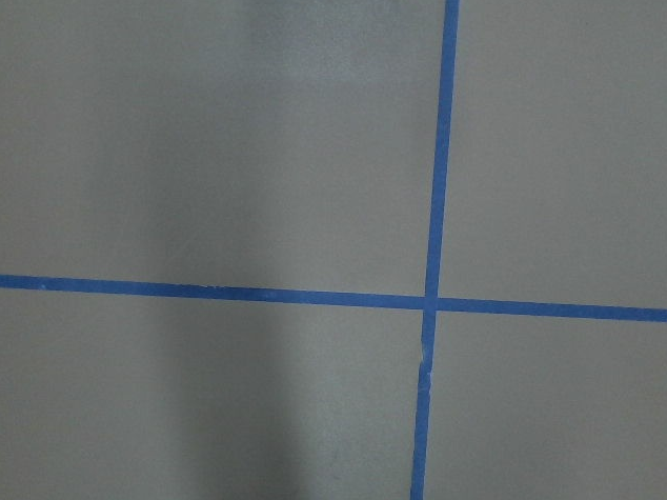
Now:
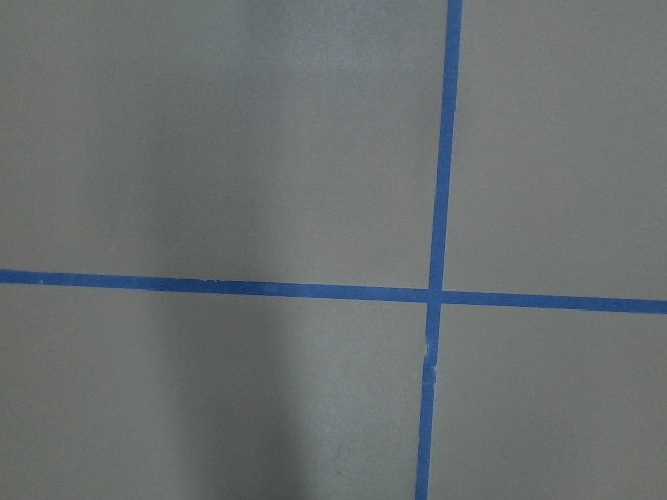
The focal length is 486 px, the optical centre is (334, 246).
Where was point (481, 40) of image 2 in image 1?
[476, 53]
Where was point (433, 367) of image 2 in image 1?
[429, 374]
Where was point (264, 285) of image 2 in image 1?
[263, 292]
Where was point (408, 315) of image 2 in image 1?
[405, 321]
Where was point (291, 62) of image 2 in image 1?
[291, 73]
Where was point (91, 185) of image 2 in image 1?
[93, 193]
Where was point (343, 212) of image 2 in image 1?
[341, 220]
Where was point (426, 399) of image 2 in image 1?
[422, 405]
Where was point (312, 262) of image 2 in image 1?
[311, 269]
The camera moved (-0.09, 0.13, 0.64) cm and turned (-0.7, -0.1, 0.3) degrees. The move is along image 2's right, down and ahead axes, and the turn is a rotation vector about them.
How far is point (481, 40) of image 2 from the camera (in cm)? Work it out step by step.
Same point in image 1: (476, 53)
Lens distortion: small
Corrected for the turn = (476, 53) rotated by (0.7, 0.1, -0.3) degrees = (477, 45)
Shift in y = 45 - 40 = 5 px, too small to triangulate
Depth by eye ≈ 34.7 cm
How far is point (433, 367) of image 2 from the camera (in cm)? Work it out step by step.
Same point in image 1: (429, 374)
Lens distortion: small
Corrected for the turn = (429, 374) rotated by (0.7, 0.1, -0.3) degrees = (430, 367)
Shift in x = 430 - 433 = -3 px, too small to triangulate
Depth by eye ≈ 36.6 cm
